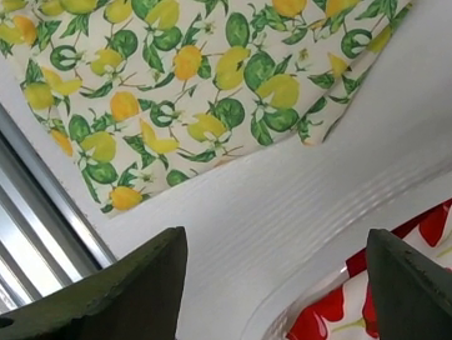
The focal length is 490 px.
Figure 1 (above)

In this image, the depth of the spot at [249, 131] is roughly 12.3in.
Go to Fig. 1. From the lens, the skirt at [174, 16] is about 13.1in away.
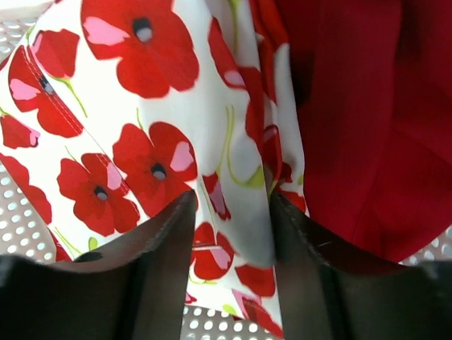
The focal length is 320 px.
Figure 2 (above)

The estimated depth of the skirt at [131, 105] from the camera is 6.3in.
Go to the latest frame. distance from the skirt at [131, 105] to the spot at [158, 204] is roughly 2.2in
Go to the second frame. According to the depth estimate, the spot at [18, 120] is 7.4in from the camera.
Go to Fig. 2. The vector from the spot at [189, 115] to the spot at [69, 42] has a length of 2.8in.
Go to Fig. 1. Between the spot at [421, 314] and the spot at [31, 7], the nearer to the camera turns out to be the spot at [421, 314].
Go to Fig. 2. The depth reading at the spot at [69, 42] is 6.1in.
